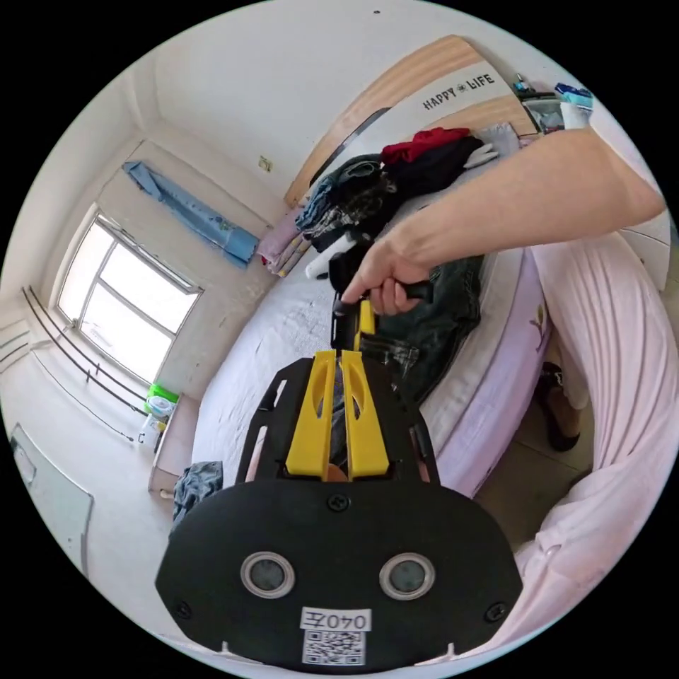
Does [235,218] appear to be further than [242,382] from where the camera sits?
Yes

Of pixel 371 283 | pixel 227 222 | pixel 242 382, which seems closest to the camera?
pixel 371 283

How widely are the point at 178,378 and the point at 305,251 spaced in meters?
2.274

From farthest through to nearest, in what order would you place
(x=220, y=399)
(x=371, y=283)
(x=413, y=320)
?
(x=220, y=399) → (x=413, y=320) → (x=371, y=283)

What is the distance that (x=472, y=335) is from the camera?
0.281 meters

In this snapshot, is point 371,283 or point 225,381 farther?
point 225,381

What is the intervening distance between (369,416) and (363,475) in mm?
26

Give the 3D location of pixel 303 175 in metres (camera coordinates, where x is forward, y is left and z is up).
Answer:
(1.477, 0.380, 1.639)

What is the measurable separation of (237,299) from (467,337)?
100.55 inches

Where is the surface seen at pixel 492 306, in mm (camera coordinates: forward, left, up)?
(276, -252, 67)

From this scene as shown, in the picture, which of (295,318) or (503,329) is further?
(295,318)

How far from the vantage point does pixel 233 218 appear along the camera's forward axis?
74.96 inches

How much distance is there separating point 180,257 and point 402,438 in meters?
2.813

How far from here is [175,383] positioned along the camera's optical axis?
2.084 m

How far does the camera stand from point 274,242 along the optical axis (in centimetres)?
184.0

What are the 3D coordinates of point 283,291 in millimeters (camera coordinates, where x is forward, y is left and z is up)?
(1591, 496, 456)

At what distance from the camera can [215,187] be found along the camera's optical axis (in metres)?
1.645

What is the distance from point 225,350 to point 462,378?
2662mm

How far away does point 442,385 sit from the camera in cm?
28.1

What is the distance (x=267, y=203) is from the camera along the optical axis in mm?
1989

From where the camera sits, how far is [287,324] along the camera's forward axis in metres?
1.009

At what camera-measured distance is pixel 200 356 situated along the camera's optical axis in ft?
7.215

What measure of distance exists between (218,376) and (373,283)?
2.297 metres
